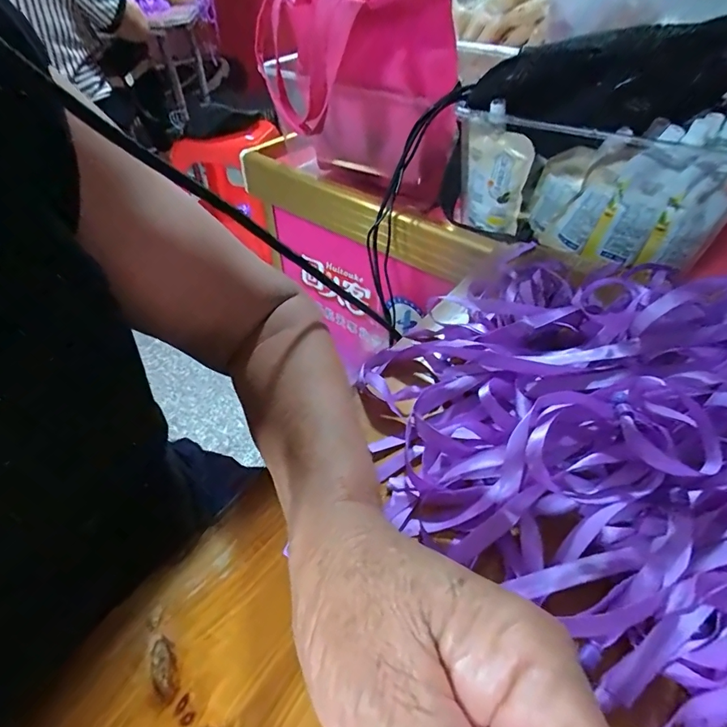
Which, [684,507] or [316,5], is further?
[316,5]

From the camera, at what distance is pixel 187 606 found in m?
0.214

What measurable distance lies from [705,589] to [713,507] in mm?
39

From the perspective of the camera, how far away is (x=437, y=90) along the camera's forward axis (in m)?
0.491

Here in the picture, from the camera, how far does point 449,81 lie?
0.476m

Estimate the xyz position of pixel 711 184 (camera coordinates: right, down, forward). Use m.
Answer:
(0.327, -0.167, 0.411)

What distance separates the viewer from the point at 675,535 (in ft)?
0.680

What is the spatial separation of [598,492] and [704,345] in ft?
0.400

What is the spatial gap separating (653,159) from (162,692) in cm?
53.8

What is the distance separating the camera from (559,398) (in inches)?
9.95

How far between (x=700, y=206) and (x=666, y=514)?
0.350m

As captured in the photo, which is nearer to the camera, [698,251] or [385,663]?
[385,663]

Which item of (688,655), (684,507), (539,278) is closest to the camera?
(688,655)

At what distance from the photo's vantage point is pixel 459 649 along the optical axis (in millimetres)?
103

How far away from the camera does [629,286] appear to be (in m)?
0.299

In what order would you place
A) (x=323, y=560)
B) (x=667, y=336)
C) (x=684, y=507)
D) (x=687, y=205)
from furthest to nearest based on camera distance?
1. (x=687, y=205)
2. (x=667, y=336)
3. (x=684, y=507)
4. (x=323, y=560)

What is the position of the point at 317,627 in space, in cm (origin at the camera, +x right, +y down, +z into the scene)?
(-1.2, 7.0, 11.6)

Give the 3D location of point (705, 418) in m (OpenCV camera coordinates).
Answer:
(0.187, 0.030, 0.239)

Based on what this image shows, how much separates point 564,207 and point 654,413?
0.324m

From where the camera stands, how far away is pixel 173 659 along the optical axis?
198 millimetres

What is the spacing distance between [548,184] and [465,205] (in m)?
0.098

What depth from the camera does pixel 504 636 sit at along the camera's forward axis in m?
0.102
